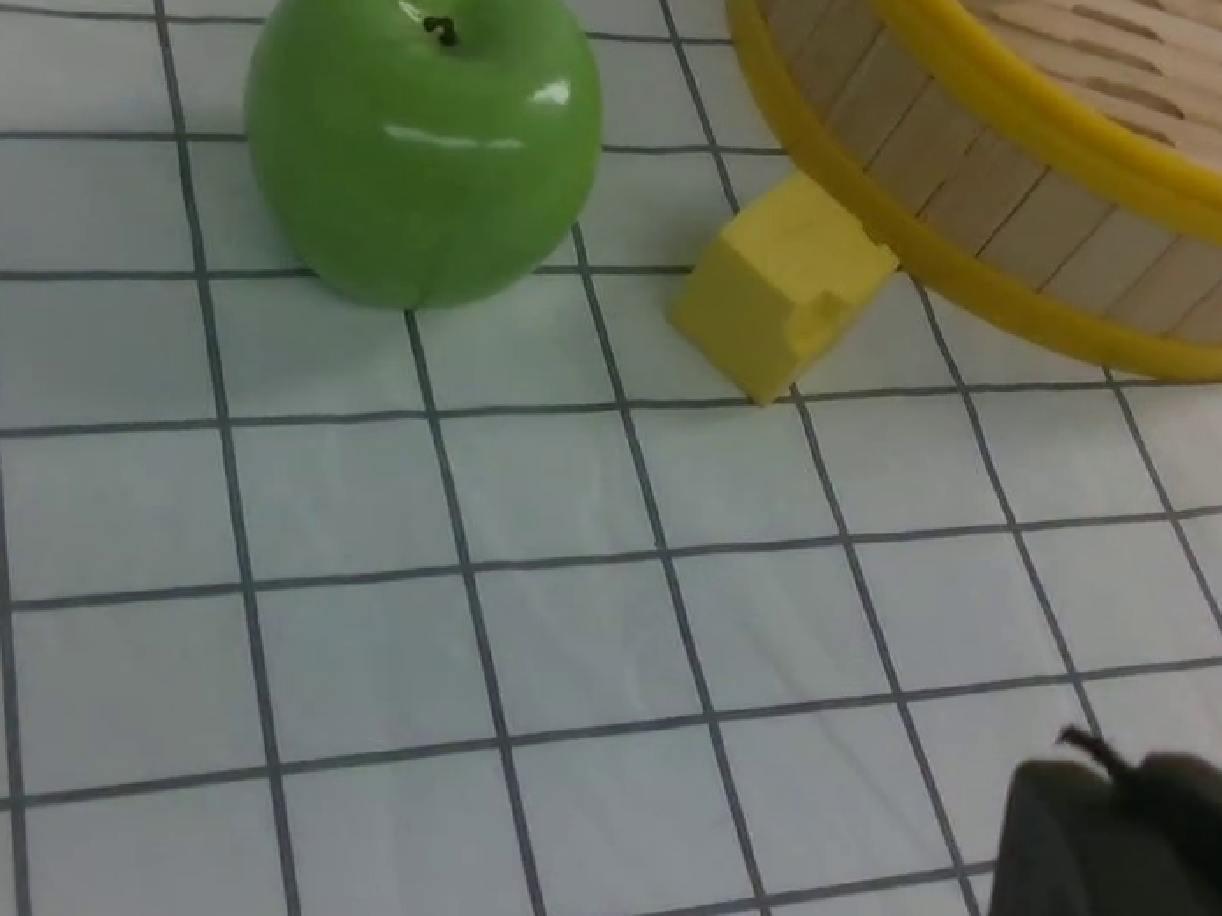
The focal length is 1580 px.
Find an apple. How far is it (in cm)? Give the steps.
Pixel: (424, 78)
Endpoints: (247, 122), (602, 122)
Size in pixels = 602 - 247 = 355 px
Physical size: about 7.6 cm
Depth = focal length * physical size / size in pixels = 1580 * 7.6 / 355 = 33.8 cm
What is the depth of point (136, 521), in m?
0.330
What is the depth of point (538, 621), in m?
0.343
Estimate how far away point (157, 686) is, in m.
0.313
